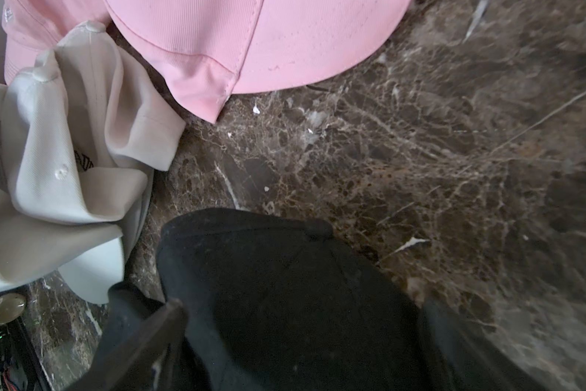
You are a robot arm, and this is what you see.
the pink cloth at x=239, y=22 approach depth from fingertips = 0.114 m
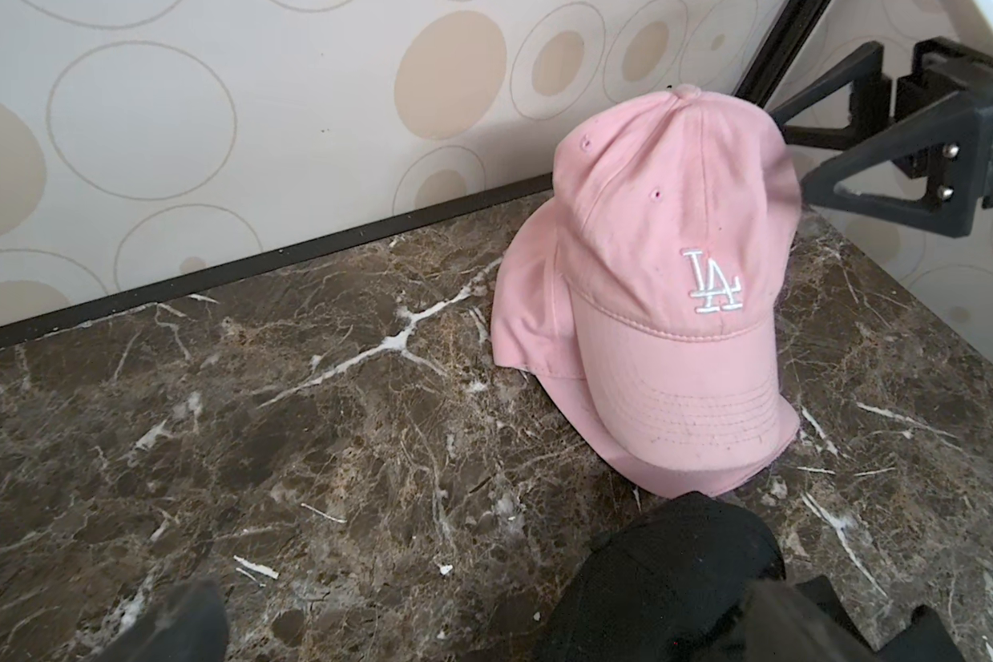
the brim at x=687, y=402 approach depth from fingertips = 0.207 m
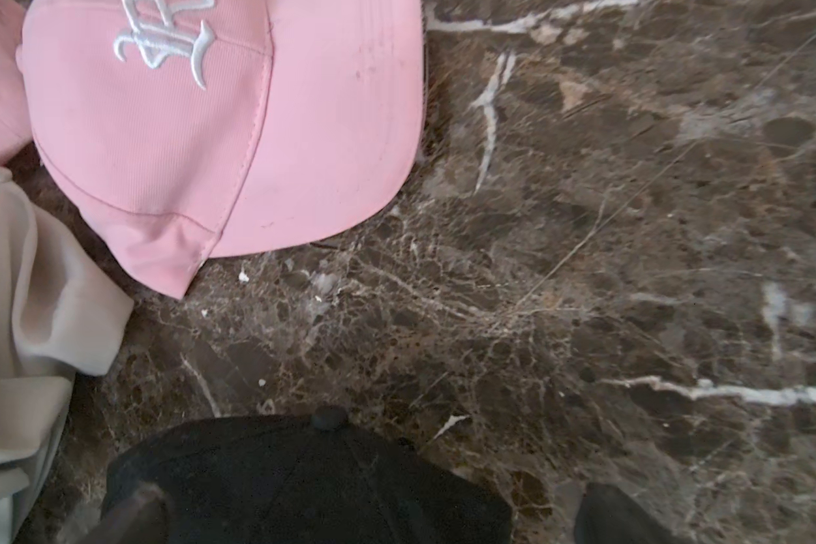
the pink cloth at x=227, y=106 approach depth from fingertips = 0.156 m
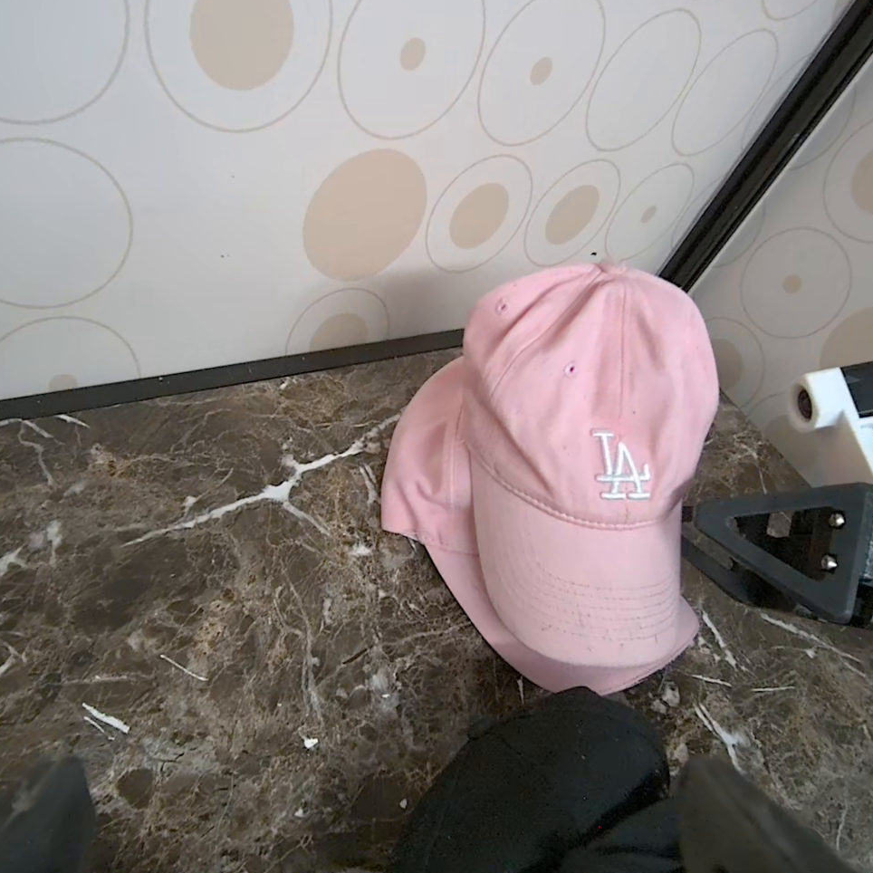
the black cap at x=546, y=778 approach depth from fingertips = 0.117 m
